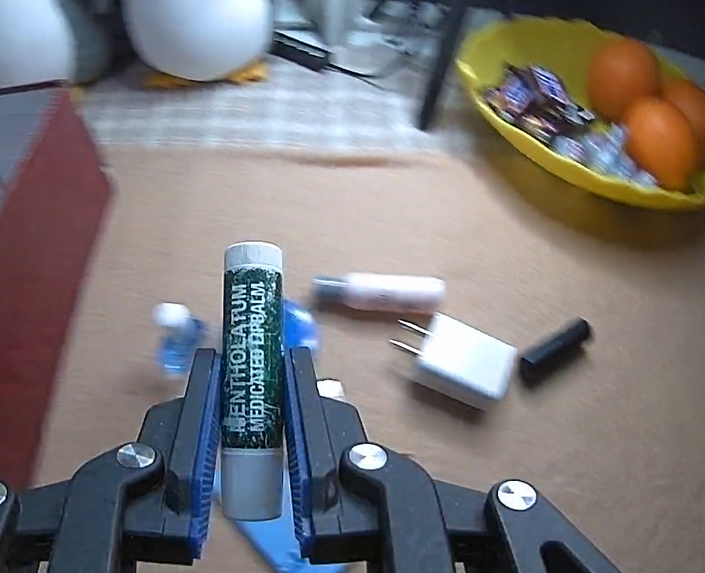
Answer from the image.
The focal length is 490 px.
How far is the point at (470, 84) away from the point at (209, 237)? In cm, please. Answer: They're about 20.5 cm apart.
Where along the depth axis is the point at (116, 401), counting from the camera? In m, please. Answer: About 0.239 m from the camera.
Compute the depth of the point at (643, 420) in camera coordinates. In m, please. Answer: I'd estimate 0.257 m.
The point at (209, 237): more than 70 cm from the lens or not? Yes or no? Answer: No.
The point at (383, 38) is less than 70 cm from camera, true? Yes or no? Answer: Yes.
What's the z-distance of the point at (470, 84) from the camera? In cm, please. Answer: Around 30.9 cm.
